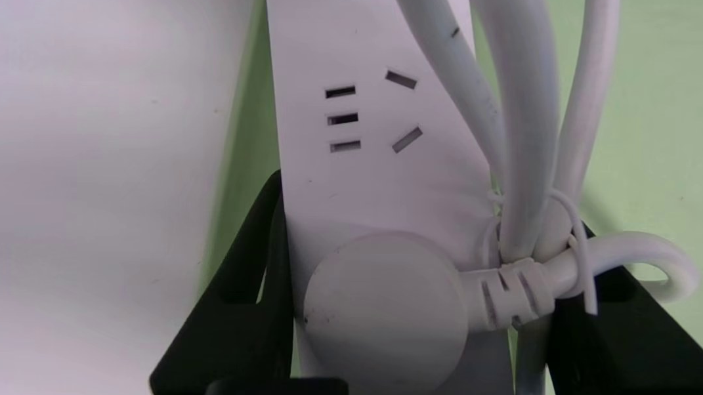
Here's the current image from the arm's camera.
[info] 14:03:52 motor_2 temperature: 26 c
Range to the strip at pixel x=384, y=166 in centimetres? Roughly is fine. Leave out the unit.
10
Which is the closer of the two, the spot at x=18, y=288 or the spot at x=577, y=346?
spot at x=577, y=346
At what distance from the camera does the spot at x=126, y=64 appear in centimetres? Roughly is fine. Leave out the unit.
15
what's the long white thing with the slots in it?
it's a power strip with socket holes on its face.
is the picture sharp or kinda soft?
a little soft, but clear enough
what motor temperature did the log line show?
26 c
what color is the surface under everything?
it's a pale green surface, with a whitish area off to the left.
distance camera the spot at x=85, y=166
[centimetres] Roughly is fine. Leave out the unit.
15
